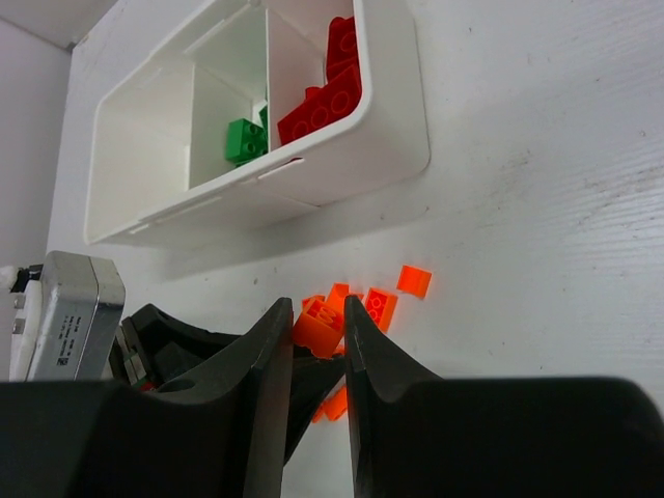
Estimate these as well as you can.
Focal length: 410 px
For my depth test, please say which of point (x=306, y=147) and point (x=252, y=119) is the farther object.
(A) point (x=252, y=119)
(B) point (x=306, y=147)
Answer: (A)
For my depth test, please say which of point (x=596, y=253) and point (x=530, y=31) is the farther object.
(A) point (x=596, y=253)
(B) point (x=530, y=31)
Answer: (B)
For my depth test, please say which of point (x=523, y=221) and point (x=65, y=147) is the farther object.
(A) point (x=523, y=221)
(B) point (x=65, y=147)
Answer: (B)
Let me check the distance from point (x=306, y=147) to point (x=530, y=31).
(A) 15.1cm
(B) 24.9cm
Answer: (A)
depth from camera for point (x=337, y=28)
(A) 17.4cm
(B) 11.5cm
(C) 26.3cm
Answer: (C)
